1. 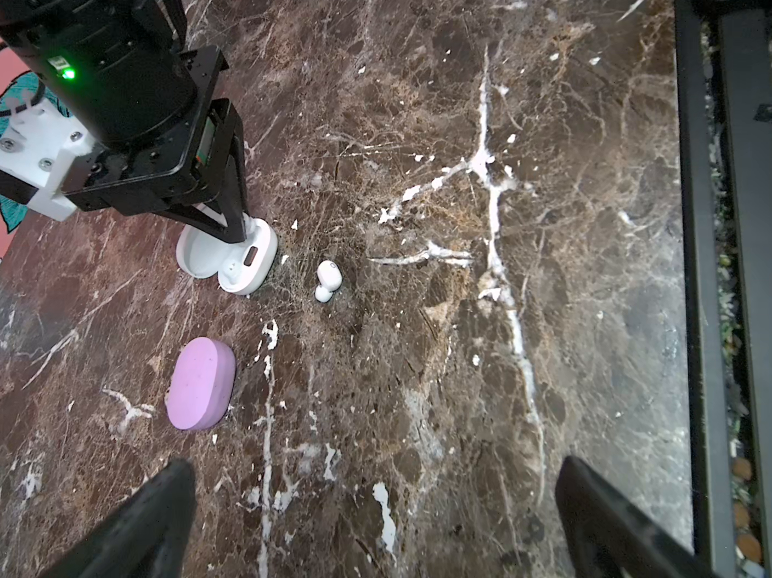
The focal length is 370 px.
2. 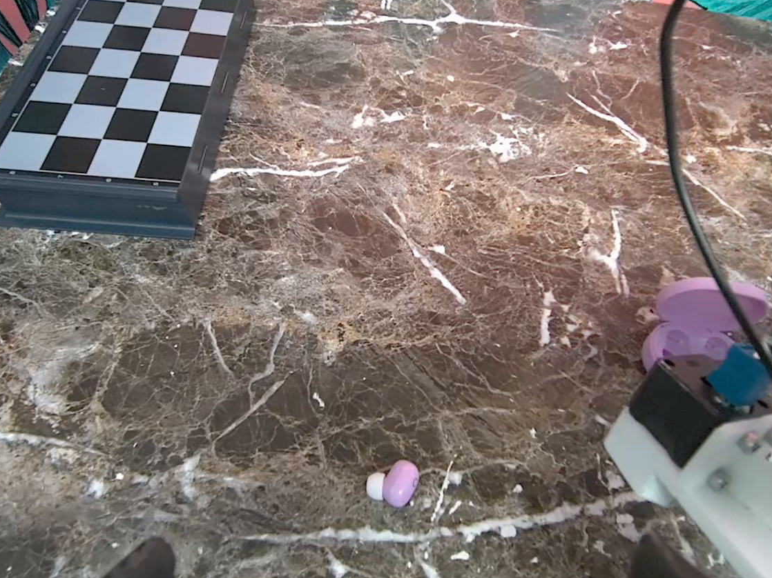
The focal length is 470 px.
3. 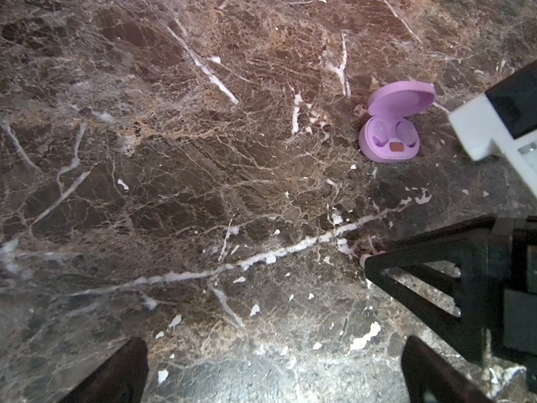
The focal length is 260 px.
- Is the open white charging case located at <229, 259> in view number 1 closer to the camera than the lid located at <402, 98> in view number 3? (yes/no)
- No
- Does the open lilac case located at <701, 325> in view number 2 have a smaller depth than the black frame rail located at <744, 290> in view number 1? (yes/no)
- No
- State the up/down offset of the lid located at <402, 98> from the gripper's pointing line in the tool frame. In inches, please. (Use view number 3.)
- 2.5 inches up
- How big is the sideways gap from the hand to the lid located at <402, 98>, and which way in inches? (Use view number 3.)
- 4.4 inches to the right
